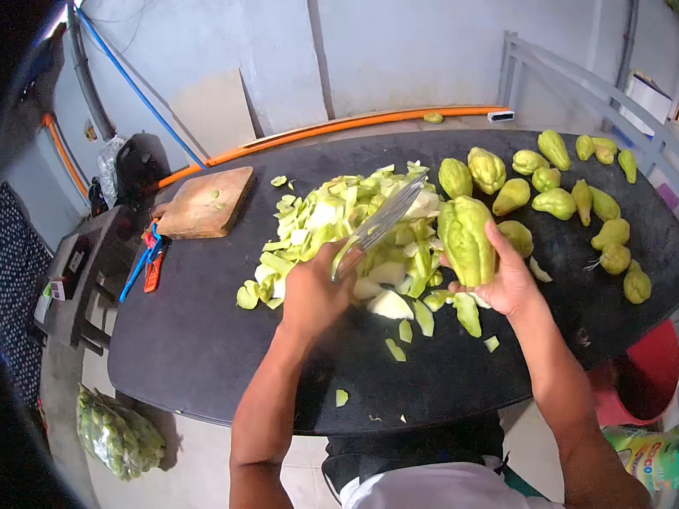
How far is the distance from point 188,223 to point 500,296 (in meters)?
0.721

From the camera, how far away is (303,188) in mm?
626

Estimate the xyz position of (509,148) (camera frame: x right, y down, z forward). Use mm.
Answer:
(487, -312, 598)

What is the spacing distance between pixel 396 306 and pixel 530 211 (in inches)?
15.69

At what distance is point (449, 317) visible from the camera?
373 mm

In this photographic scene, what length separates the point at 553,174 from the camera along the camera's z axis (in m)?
0.442

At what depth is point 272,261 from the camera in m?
0.480

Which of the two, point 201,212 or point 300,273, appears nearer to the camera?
point 300,273

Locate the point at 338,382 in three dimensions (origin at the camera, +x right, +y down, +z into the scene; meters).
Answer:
(-0.008, 0.188, 0.353)

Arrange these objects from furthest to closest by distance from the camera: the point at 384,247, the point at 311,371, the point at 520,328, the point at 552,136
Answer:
the point at 552,136 > the point at 384,247 > the point at 311,371 > the point at 520,328

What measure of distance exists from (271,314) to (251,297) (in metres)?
0.053

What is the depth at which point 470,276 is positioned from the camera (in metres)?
0.295

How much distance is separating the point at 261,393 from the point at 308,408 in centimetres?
8.5

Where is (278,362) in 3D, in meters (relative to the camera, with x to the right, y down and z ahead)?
(-0.082, 0.137, 0.309)

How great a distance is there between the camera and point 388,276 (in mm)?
435

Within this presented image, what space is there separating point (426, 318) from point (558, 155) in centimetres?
61.6

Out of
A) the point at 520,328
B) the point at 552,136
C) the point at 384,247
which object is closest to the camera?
the point at 520,328

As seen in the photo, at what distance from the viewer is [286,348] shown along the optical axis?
12.41 inches

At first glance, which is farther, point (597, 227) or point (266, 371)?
point (597, 227)

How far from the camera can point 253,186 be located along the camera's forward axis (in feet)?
2.244

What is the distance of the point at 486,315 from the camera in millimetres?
351

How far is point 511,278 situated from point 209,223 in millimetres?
640

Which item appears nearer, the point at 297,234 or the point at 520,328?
the point at 520,328
